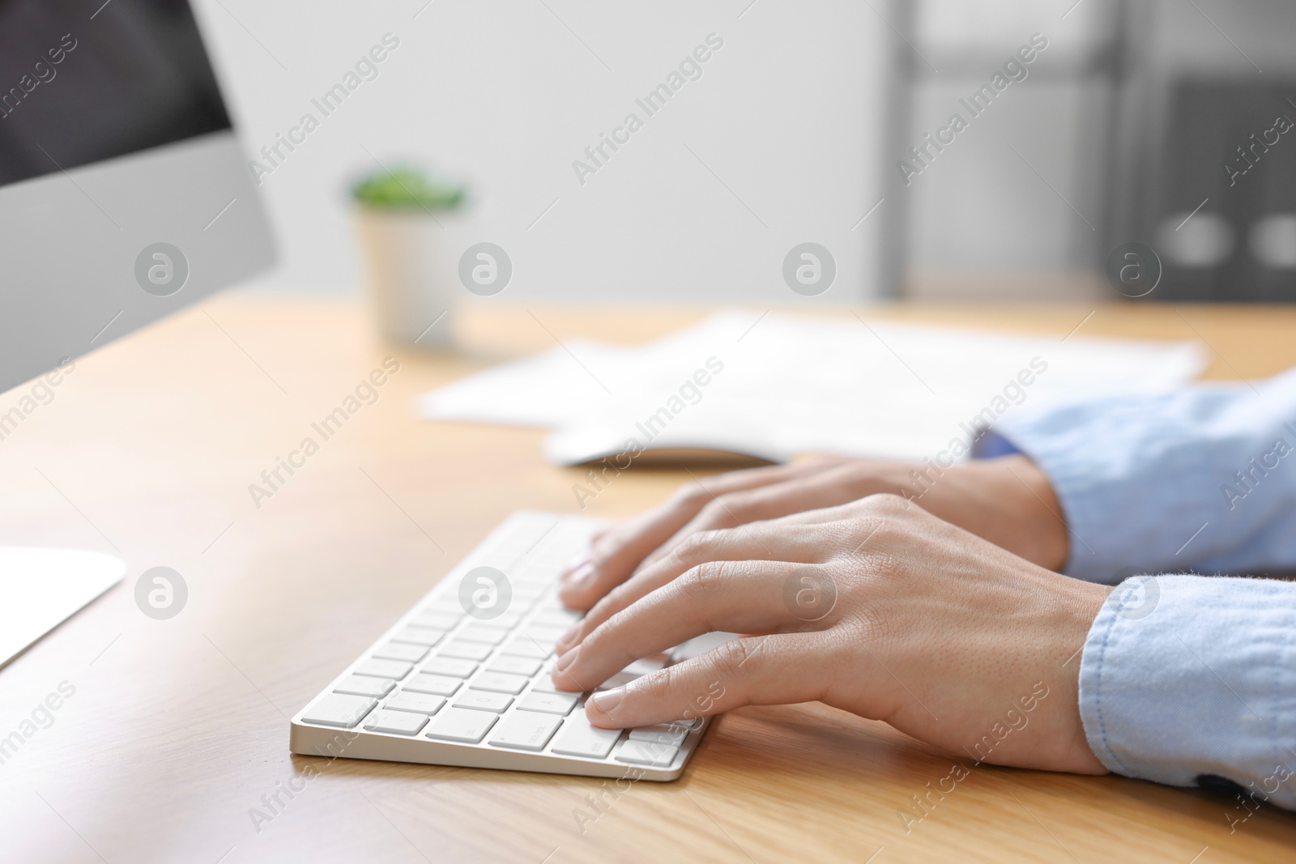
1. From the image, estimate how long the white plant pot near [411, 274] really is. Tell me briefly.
around 3.3 in
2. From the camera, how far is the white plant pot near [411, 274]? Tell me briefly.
Its depth is about 37.2 in.
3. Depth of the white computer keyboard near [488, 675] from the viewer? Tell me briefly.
Roughly 19.8 in from the viewpoint.
